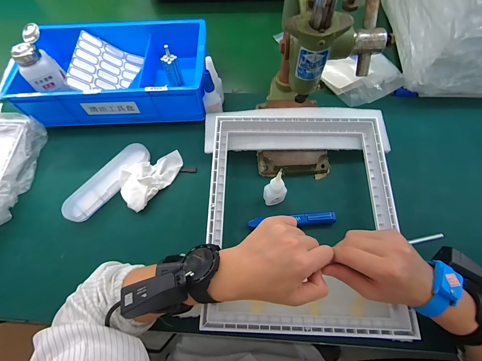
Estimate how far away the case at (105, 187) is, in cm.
46.5
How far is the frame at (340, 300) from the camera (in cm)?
38.9
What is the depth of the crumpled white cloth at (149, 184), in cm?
46.2
